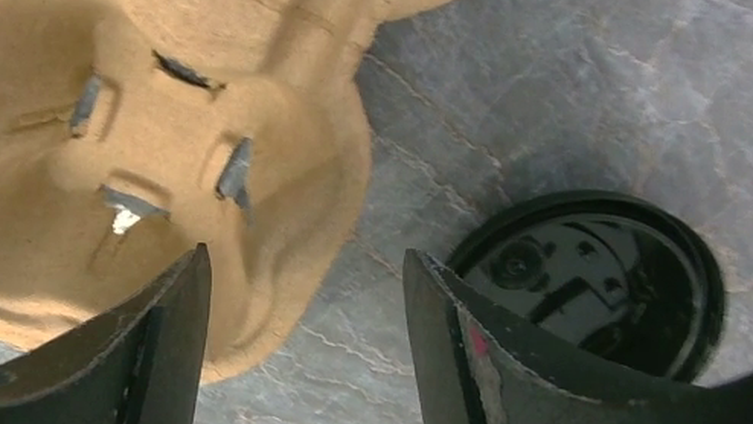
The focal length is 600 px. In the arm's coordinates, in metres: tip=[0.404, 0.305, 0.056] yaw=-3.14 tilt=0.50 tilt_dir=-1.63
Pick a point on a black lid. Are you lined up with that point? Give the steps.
Black lid: pixel (602, 269)
Where the gripper would land: (306, 266)
Gap right in the picture ≈ 0.096 m
Gap up in the picture ≈ -0.022 m
Picture right, in the arm's axes = (cos(yaw), sin(yaw)) = (cos(-3.14), sin(-3.14)) = (-1.000, -0.002)
Picture up, in the arm's axes = (-sin(yaw), cos(yaw)) = (0.002, -1.000)
Move = gap right × picture right + gap up × picture up = 0.096 × (-1.000, -0.002) + (-0.022) × (0.002, -1.000) = (-0.096, 0.022) m
New position = tip + move = (0.404, 0.305) + (-0.096, 0.022) = (0.308, 0.327) m
Distance to move = √((-0.096)² + 0.022²) = 0.098 m
Lined up (within 0.02 m)? 0.098 ≥ 0.02, so no
